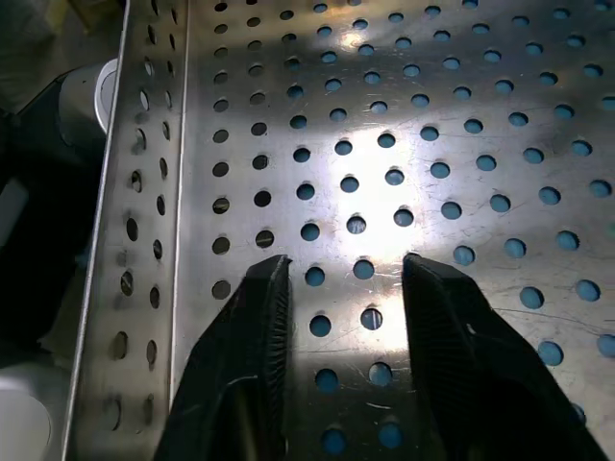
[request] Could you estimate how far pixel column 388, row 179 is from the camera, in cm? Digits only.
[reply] 12.6
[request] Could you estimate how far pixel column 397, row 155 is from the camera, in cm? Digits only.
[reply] 12.9
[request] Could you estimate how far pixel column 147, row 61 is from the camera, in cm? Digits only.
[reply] 13.2
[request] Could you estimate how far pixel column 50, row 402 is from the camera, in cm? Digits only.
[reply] 23.5
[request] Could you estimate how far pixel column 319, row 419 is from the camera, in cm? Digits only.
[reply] 9.8
